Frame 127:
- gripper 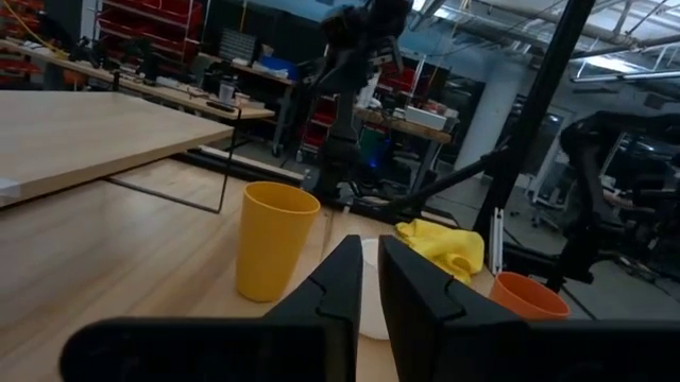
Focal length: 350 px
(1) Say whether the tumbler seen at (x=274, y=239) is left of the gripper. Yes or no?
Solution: yes
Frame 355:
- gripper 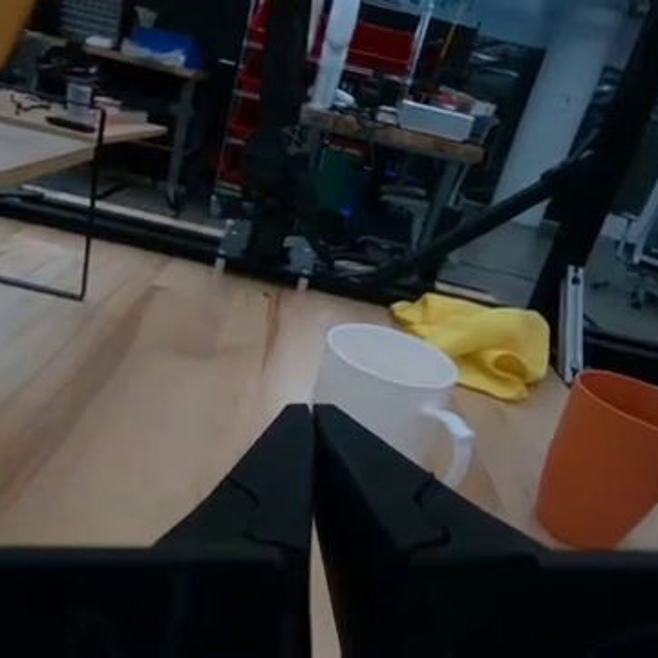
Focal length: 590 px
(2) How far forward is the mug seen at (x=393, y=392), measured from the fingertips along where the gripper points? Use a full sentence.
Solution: Along where the gripper points, the separation between its tips and the mug seen at (x=393, y=392) is 22.2 centimetres.
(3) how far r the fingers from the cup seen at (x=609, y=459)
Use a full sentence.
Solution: The distance separating the cup seen at (x=609, y=459) from the fingertips is 32.8 centimetres.
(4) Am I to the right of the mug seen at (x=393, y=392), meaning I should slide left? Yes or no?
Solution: no
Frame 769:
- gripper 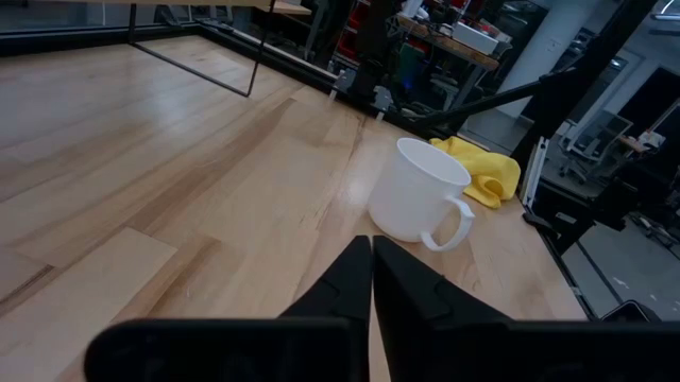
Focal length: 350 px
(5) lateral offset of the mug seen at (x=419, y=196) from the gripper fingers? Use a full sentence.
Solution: The lateral shift required before the jaws line up with the mug seen at (x=419, y=196) is 6.5 centimetres to the right.
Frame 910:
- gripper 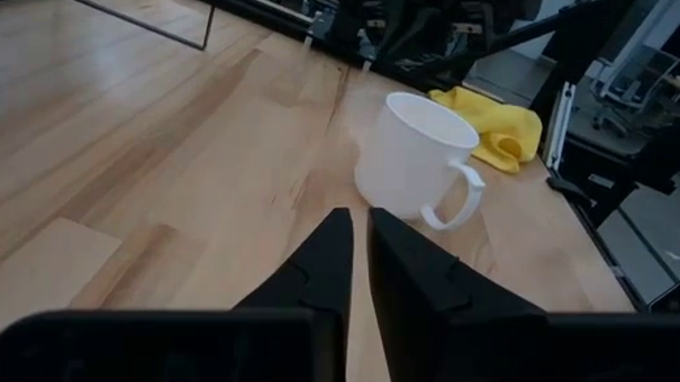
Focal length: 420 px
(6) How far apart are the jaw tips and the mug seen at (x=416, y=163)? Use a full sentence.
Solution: Measured from the fingertips, the mug seen at (x=416, y=163) is 24.2 centimetres away.
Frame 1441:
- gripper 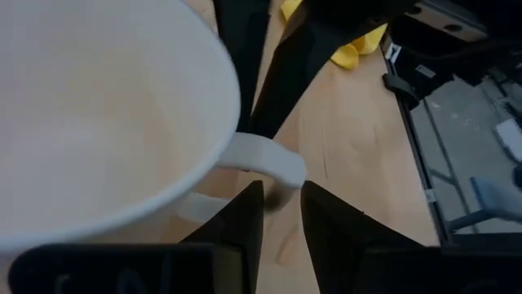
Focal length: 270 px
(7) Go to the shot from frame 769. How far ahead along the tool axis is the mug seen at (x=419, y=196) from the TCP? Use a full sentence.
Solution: The mug seen at (x=419, y=196) lies ahead of the gripper tips, along the gripper axis, by 22.4 centimetres.
